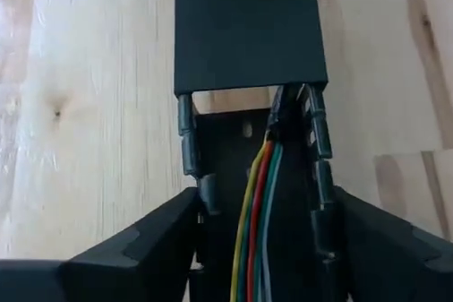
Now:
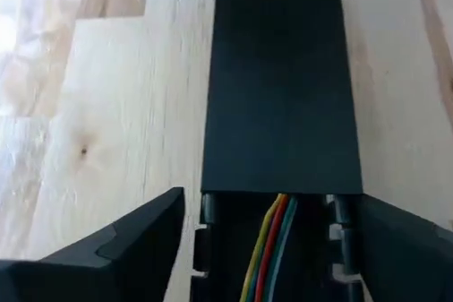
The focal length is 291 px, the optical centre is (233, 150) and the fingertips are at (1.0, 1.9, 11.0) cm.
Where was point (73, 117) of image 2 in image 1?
[44, 81]
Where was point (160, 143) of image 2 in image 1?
[134, 101]
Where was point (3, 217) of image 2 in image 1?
out of view
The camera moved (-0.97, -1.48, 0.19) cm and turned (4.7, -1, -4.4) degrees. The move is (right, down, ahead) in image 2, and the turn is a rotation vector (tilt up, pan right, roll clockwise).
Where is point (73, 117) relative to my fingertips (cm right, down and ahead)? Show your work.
Same point in image 1: (44, 81)
Lens distortion: small
Corrected for the turn = (44, 81) rotated by (-4.7, 1, 4.4) degrees = (59, 93)
Shift in y = 93 - 117 = -24 px
Pixels from centre = 93 - 150 = -57 px
Depth = (focal length * move down - pixels from centre * move ahead) / shift = (291 * (-1.48) - (-57) * 0.19) / (-24) = (-430.68 - (-10.83)) / (-24) = -419.85 / (-24) = 17.5 cm
Right of the camera = (x - centre x) * depth / focal length = (73 - 233) * 17.5 / 291 = -9.6 cm
Down from the camera = (y - centre y) * depth / focal length = (117 - 150) * 17.5 / 291 = -2.0 cm
Offset = (right, down, depth) - fingertips = (-9.6, -2.0, 17.5) - (1.0, 1.9, 11.0) = (-10.6, -3.9, 6.5) cm
Between the fingers? no
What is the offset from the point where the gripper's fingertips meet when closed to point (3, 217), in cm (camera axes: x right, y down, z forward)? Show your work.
Same point in image 1: out of view, so can't triangulate
Depth by eye ≈ 14.9 cm
Right of the camera ≈ -12.0 cm
Down from the camera ≈ 3.5 cm
Offset = (right, down, depth) - fingertips = (-12.0, 3.5, 14.9) - (1.0, 1.9, 11.0) = (-13.0, 1.6, 3.9) cm
Between the fingers? no
